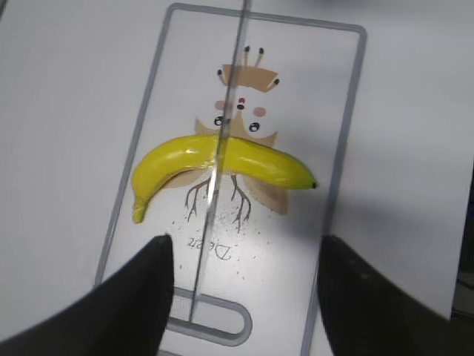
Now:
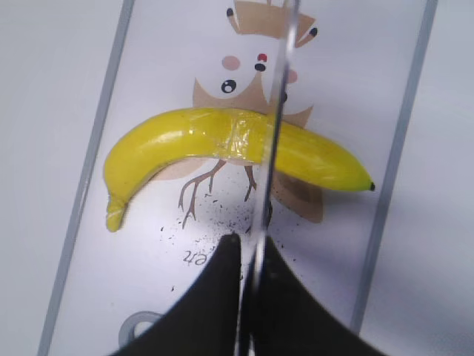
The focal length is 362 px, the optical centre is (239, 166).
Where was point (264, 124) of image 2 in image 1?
[238, 143]
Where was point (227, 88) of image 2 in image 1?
[217, 122]
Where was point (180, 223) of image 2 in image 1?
[186, 218]
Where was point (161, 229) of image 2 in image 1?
[173, 222]
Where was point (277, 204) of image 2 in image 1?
[254, 201]
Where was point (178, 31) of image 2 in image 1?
[184, 86]
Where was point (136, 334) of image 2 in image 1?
hidden
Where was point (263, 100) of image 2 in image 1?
[242, 129]
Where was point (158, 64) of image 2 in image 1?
[171, 108]
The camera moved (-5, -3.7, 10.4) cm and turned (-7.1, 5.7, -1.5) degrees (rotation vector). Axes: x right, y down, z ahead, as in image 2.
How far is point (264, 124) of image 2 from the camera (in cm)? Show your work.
Same point in image 1: (238, 143)
Lens distortion: small
Without the rotation = (238, 143) rotated by (7.1, -5.7, 1.5) degrees = (203, 97)
Disparity in x = 203 - 264 = -61 px
Pixels from centre = 203 - 239 = -36 px
Depth = (focal length · move right - pixels from centre · move ahead) / disparity = (362 · (-5) - (-36) · 10.4) / (-61) = (-1810 - (-374.4)) / (-61) = -1435.6 / (-61) = 23.5 cm
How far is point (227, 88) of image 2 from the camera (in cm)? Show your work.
Same point in image 1: (217, 122)
Lens distortion: small
Without the rotation = (217, 122) rotated by (7.1, -5.7, 1.5) degrees = (181, 74)
Disparity in x = 181 - 227 = -46 px
Pixels from centre = 181 - 239 = -58 px
Depth = (focal length · move right - pixels from centre · move ahead) / disparity = (362 · (-5) - (-58) · 10.4) / (-46) = (-1810 - (-603.2)) / (-46) = -1206.8 / (-46) = 26.2 cm
